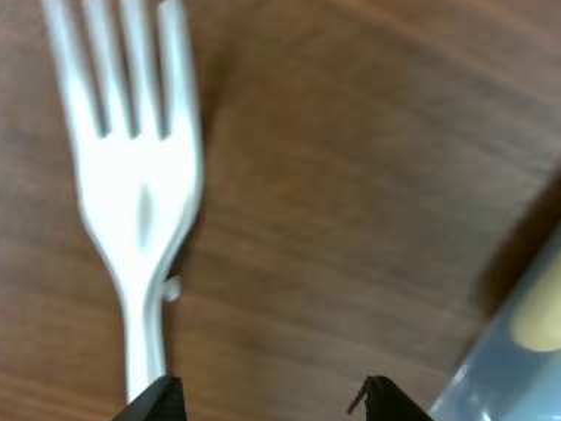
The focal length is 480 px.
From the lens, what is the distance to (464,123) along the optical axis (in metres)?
0.116

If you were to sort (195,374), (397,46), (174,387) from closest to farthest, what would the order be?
(174,387), (397,46), (195,374)

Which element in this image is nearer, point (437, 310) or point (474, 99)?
point (474, 99)

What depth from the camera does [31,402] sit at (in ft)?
0.439

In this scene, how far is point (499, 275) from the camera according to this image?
135 millimetres

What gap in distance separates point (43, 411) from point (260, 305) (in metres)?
0.071

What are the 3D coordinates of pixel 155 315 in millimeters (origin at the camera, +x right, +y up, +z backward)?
(-33, -28, -126)

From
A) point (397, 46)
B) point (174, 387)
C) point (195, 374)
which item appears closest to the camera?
point (174, 387)

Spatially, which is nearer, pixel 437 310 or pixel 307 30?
pixel 307 30

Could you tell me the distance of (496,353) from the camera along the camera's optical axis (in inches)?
5.76

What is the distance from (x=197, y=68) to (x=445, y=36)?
2.18 inches

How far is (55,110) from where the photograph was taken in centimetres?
10.4

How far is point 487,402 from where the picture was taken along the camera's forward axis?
153 millimetres

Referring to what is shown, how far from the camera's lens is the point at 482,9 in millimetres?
107

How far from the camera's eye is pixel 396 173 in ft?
0.391

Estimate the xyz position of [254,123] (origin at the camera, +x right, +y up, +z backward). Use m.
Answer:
(-0.006, 0.020, -0.110)

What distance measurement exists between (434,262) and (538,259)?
0.030m

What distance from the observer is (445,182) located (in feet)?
0.400

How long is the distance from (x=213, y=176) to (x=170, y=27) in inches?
1.32

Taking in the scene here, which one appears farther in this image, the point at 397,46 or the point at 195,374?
the point at 195,374

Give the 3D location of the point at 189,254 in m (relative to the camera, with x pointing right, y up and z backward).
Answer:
(-0.023, -0.011, -0.122)

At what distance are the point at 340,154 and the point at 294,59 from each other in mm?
24
